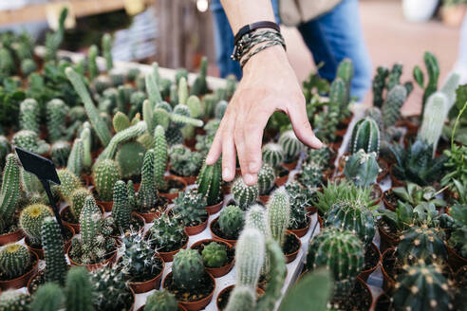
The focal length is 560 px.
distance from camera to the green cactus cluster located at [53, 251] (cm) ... 60
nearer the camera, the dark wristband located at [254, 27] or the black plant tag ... black plant tag
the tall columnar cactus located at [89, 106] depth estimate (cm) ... 84
